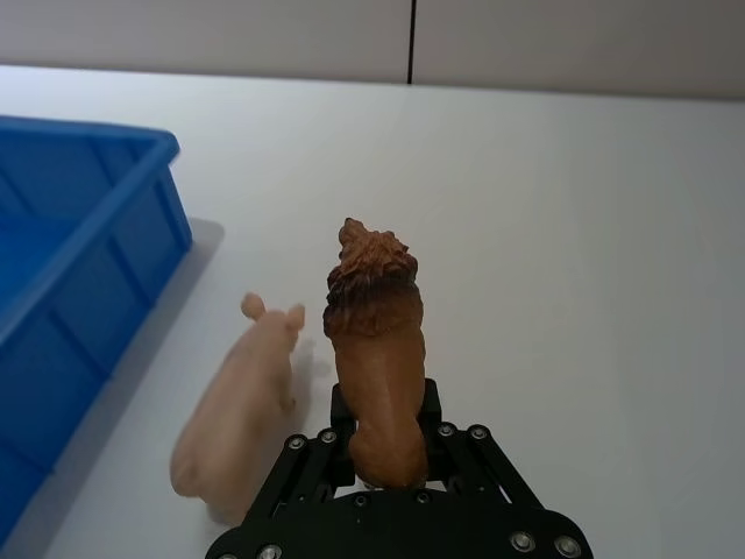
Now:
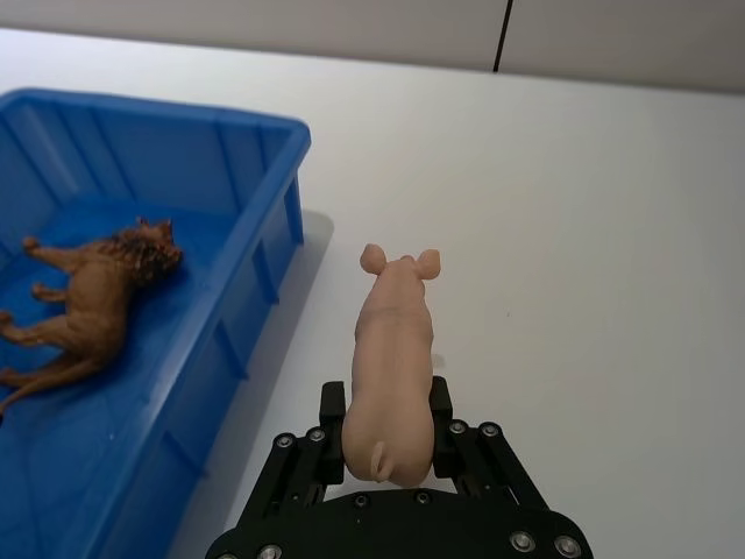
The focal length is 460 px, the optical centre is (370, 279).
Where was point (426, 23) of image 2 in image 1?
[337, 40]
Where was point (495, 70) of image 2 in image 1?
[408, 82]
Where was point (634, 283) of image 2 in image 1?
[512, 275]
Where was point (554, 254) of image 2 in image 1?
[437, 250]
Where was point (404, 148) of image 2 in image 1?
[306, 157]
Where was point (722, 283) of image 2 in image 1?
[597, 272]
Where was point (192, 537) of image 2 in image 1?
[30, 534]
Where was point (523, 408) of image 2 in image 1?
hidden
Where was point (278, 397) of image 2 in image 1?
[143, 395]
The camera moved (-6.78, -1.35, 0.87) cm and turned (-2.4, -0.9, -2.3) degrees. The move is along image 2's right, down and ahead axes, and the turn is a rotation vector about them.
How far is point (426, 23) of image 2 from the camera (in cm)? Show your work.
Match in image 1: (337, 40)
Lens distortion: small
Without the rotation = (337, 40) rotated by (2.4, 0.9, 2.3) degrees = (354, 14)
Disparity in x = 354 - 426 = -72 px
Pixels from centre = 354 - 370 = -16 px
Depth = (focal length * move right - pixels from centre * move ahead) / disparity = (460 * (-6.78) - (-16) * 0.87) / (-72) = (-3118.8 - (-13.92)) / (-72) = -3104.88 / (-72) = 43.1 cm
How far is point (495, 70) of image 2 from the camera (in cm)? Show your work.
Match in image 1: (408, 82)
Lens distortion: small
Without the rotation = (408, 82) rotated by (2.4, 0.9, 2.3) degrees = (425, 60)
Disparity in x = 425 - 495 = -70 px
Pixels from centre = 425 - 370 = 55 px
Depth = (focal length * move right - pixels from centre * move ahead) / disparity = (460 * (-6.78) - 55 * 0.87) / (-70) = (-3118.8 - 47.85) / (-70) = -3166.65 / (-70) = 45.2 cm
